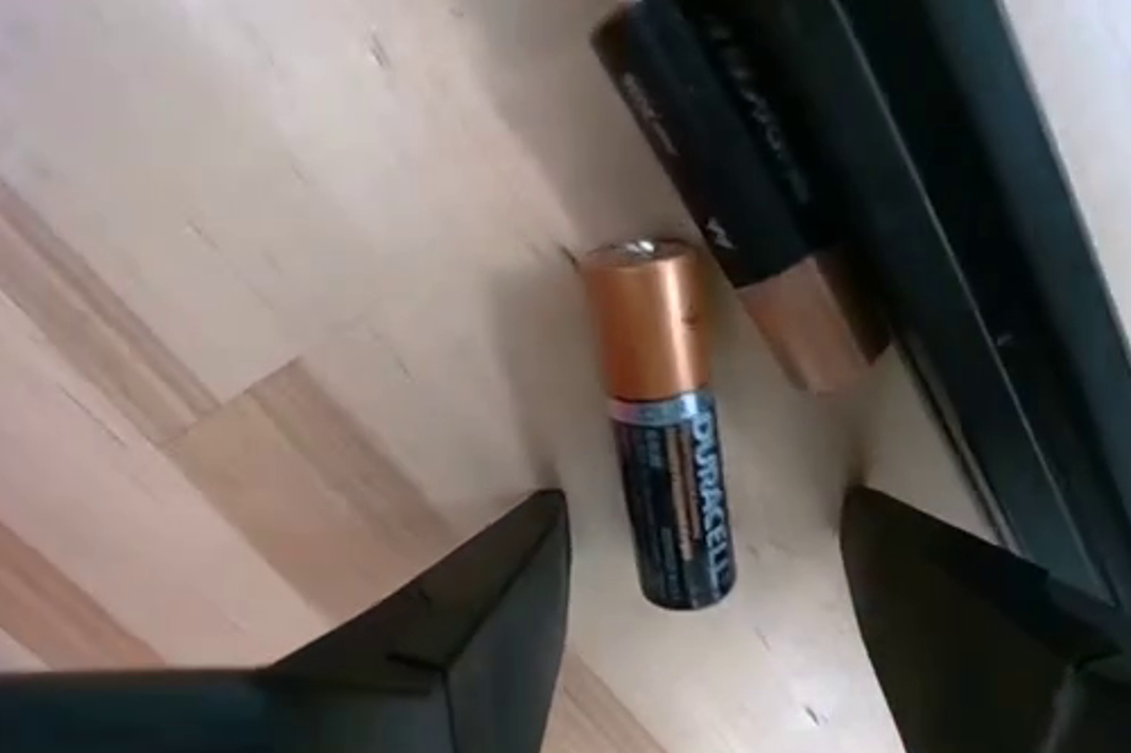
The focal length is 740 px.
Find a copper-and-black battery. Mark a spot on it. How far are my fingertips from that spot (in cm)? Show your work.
Where the fingertips would meet: at (722, 517), depth ≈ 10.9 cm
Copper-and-black battery: at (663, 414), depth ≈ 8.8 cm
Forward = object depth - fingertip depth = 8.8 - 10.9 = -2.1 cm
Right of the fingertips ≈ -0.9 cm
Down from the fingertips ≈ -1.6 cm
Total distance = sqrt(forward^2 + right^2 + down^2) = sqrt((-2.1)^2 + (-0.9)^2 + (-1.6)^2) = 2.8 cm
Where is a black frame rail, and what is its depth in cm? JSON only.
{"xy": [976, 281], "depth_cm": 7.8}
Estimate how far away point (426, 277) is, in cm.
9.2
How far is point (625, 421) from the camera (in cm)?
9.0
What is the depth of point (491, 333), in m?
0.095
